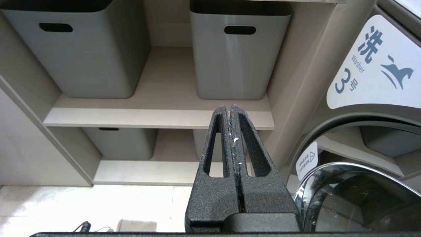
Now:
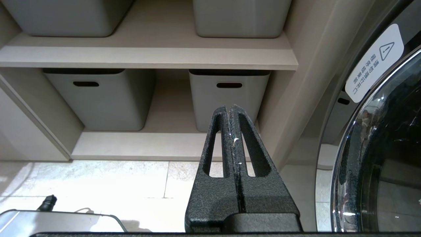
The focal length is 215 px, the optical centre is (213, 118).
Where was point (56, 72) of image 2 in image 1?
hidden
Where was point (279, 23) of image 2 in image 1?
[261, 92]
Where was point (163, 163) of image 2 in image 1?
[169, 187]
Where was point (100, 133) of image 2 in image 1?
[116, 161]
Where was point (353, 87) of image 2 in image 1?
[299, 167]
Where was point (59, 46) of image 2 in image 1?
[93, 108]
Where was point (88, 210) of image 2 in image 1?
[109, 228]
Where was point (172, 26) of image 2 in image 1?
[178, 87]
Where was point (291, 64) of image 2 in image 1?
[269, 125]
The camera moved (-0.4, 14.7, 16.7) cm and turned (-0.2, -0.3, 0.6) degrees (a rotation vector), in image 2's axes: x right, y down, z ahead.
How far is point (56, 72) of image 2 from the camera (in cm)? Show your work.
Match in image 1: hidden, so can't triangulate
Estimated depth ≈ 62.7 cm
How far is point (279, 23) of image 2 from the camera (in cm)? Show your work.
Match in image 1: (261, 92)
Lens distortion: small
Without the rotation = (261, 92) rotated by (0.2, 0.3, -0.6) degrees = (262, 91)
Disparity in y = 91 - 23 = 68 px
Pixels from centre = 91 - 118 = -27 px
Depth = (focal length × move down - pixels from centre × move ahead) / disparity = (215 × 14.7 - (-27) × 16.7) / 68 = (3160.5 - (-450.9)) / 68 = 3611.4 / 68 = 53.1 cm
